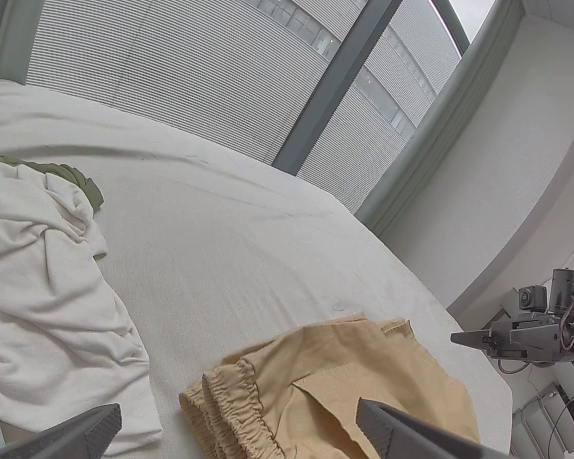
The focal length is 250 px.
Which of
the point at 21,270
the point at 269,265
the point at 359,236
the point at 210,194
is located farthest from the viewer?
the point at 359,236

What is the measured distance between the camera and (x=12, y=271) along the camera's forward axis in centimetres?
10.4

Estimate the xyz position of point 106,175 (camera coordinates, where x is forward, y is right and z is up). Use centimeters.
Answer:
(34.0, -27.8, 9.9)

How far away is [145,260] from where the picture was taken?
0.799ft

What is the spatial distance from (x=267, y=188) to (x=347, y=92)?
93.7 centimetres

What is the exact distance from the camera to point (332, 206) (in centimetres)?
128.1

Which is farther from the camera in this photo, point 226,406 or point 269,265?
point 269,265

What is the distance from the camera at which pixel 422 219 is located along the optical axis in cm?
191.2

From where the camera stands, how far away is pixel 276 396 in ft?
0.506

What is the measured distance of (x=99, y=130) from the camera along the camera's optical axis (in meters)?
0.471

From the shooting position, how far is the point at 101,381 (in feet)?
0.368

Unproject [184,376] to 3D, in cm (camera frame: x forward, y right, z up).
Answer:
(16.3, -7.7, -11.4)

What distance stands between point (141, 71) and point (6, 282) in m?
1.151

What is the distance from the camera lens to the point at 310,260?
502 millimetres

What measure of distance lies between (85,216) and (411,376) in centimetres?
43.7

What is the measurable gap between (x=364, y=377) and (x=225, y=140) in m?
1.273

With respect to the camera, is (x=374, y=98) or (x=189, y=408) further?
(x=374, y=98)

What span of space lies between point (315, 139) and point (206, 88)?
0.632 m

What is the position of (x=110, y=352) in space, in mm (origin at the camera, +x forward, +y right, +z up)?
(127, -116, -79)

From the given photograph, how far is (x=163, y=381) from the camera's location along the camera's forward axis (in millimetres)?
149

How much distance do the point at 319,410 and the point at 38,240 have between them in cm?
25.9

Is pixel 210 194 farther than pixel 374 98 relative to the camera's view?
No

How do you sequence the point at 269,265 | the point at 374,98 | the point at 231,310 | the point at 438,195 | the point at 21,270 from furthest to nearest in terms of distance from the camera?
the point at 438,195 → the point at 374,98 → the point at 269,265 → the point at 231,310 → the point at 21,270
